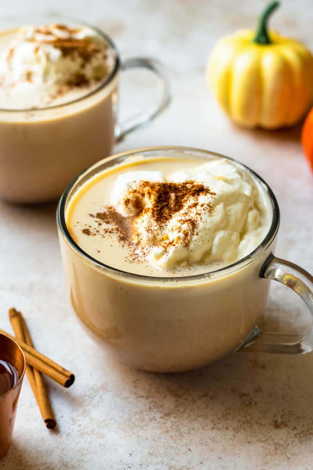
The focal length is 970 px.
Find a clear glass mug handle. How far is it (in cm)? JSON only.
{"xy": [152, 108], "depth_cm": 59.9}
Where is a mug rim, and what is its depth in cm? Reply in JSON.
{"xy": [165, 279], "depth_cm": 39.4}
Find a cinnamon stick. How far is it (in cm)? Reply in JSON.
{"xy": [33, 372], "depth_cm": 45.6}
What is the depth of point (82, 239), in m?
0.43
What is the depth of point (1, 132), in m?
0.52
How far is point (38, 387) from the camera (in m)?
0.45
